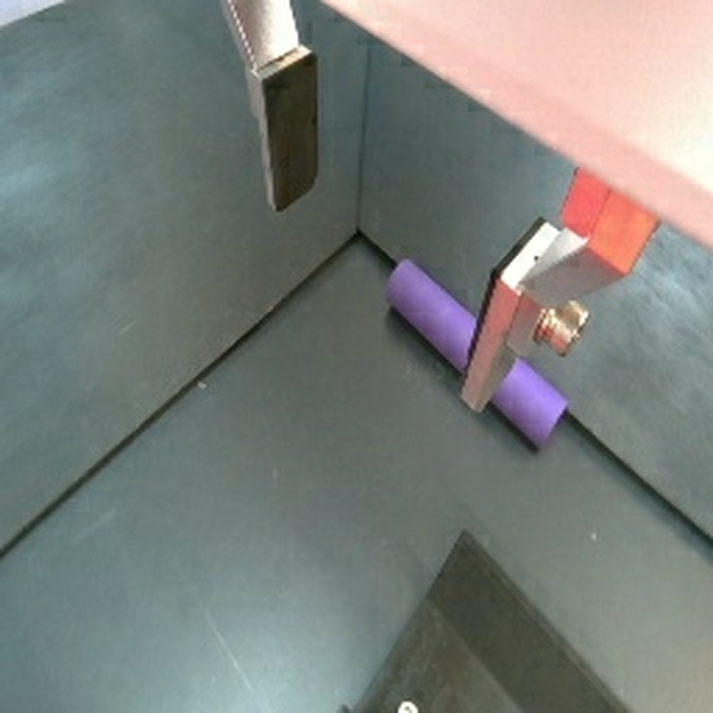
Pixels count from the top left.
As far as I can tell, the spot at x=185, y=193 is 328 mm from the camera.
Of the spot at x=410, y=132 and the spot at x=583, y=424, the more remote from the camera is the spot at x=410, y=132.
Between the spot at x=126, y=583 and the spot at x=199, y=118, the nearer to the camera turns out to be the spot at x=126, y=583.
The distance between the lens and the spot at x=257, y=491 is 305 mm.
Relative to the camera, the spot at x=204, y=352 sits at a depth of 342 mm.
Measured point to point, the spot at x=204, y=352 and the spot at x=126, y=583 are 133 mm apart.
